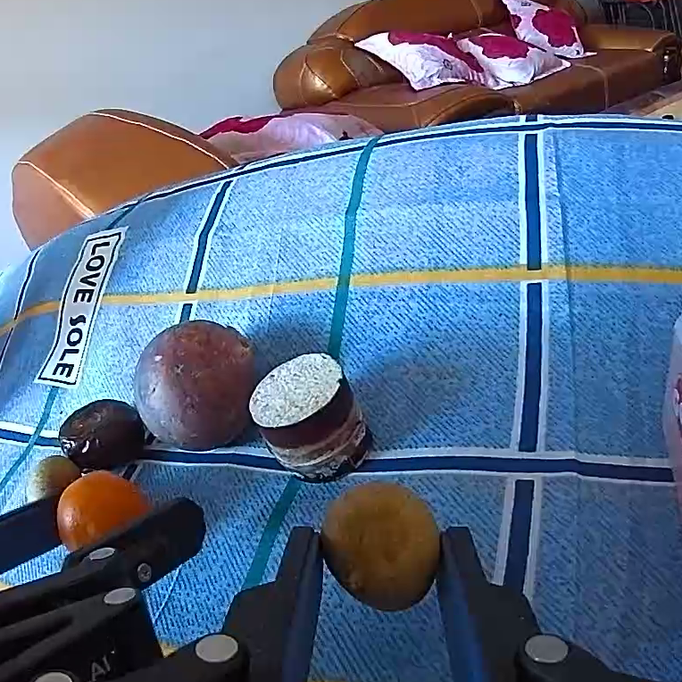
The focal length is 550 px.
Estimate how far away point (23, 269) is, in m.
0.318
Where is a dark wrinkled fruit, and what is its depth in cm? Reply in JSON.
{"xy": [102, 433], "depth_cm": 20.5}
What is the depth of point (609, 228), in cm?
19.4
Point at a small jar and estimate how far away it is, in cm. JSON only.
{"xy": [305, 412], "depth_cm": 16.8}
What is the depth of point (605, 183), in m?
0.198
